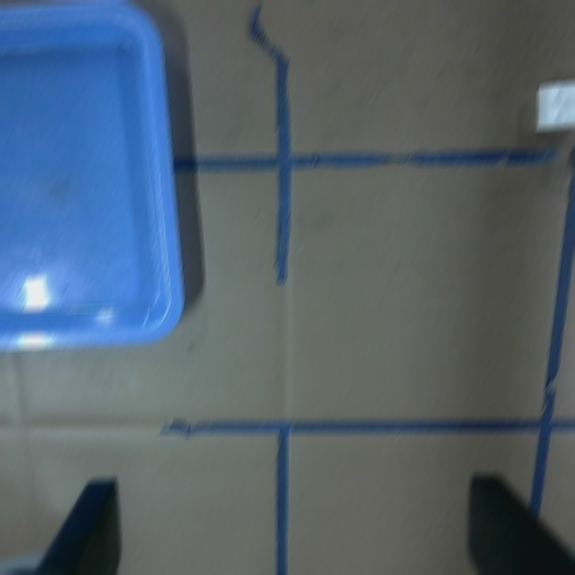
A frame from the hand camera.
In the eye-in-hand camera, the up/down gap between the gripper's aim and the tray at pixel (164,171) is 11.1 centimetres up.
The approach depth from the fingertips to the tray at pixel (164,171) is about 29.9 centimetres.
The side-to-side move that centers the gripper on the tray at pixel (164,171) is 7.8 centimetres left.
